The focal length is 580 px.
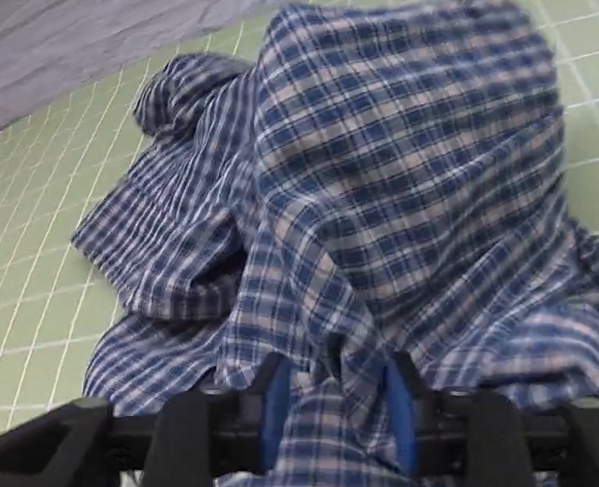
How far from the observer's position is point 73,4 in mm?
592

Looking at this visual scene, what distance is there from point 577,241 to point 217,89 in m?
0.24

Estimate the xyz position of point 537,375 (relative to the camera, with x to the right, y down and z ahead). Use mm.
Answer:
(71, 41, 161)

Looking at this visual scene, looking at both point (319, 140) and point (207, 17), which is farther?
point (207, 17)

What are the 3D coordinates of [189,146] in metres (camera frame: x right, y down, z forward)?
(-0.074, -0.064, 0.378)

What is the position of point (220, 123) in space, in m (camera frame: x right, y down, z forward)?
(-0.046, -0.069, 0.329)

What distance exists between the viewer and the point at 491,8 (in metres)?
0.19

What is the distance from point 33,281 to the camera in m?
0.42

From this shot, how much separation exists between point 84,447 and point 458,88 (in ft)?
0.51

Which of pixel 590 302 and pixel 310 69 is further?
pixel 590 302

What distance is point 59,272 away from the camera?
1.350 ft

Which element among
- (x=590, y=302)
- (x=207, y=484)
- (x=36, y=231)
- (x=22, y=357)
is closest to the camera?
(x=207, y=484)

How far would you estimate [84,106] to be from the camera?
0.60 metres

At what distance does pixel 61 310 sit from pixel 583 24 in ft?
1.36

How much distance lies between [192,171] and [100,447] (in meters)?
0.27

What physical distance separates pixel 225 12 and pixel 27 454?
0.56 metres

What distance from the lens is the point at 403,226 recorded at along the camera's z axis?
176mm

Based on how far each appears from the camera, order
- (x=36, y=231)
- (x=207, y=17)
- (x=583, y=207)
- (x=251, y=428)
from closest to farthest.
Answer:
(x=251, y=428)
(x=583, y=207)
(x=36, y=231)
(x=207, y=17)

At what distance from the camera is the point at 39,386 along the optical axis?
33.9cm

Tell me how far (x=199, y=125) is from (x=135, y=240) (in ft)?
0.28

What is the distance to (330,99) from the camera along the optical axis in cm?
17.2

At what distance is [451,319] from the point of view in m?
0.20

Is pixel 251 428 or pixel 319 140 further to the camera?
pixel 319 140
